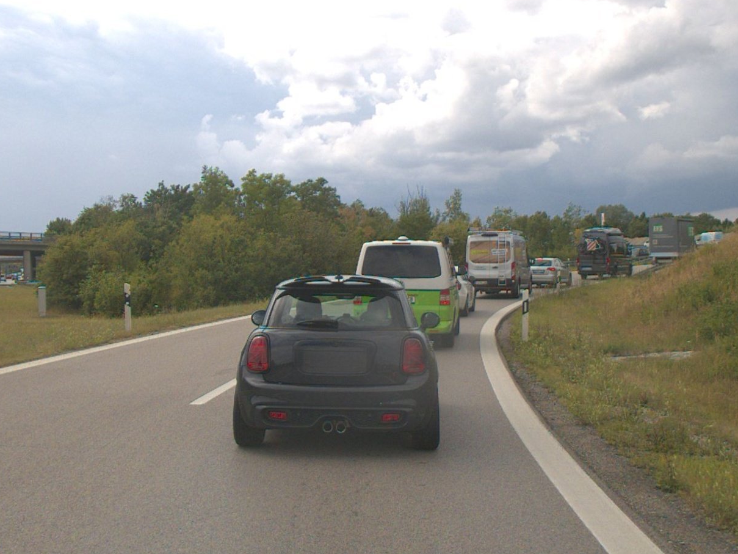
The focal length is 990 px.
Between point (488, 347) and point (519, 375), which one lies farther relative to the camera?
point (488, 347)

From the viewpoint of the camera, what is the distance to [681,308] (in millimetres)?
22972

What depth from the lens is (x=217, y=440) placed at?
8.54m

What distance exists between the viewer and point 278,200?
6378 centimetres

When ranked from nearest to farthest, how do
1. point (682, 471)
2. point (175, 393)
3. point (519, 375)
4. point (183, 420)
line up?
point (682, 471) < point (183, 420) < point (175, 393) < point (519, 375)

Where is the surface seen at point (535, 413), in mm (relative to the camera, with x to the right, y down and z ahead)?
(1735, 1360, 10437)

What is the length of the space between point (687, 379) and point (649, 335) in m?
5.08

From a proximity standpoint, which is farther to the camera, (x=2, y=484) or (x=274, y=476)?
(x=274, y=476)

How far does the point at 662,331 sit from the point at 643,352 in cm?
130

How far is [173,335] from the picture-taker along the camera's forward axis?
2125 centimetres

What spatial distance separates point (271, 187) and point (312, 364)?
5564 centimetres

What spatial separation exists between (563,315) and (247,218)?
38.6 meters

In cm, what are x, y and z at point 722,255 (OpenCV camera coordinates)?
(1004, -61, 2863)

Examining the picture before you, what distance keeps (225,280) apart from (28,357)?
2988 centimetres

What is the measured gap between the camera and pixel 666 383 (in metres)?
12.9

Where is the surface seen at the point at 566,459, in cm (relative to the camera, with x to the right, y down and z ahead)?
(157, 138, 798)

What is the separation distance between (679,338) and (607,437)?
964 cm

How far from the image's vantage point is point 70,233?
5447cm

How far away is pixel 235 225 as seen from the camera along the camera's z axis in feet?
174

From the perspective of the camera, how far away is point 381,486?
7025mm

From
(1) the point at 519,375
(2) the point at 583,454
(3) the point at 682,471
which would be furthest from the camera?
(1) the point at 519,375

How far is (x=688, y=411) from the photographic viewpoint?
35.6 feet

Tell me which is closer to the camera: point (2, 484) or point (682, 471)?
point (2, 484)
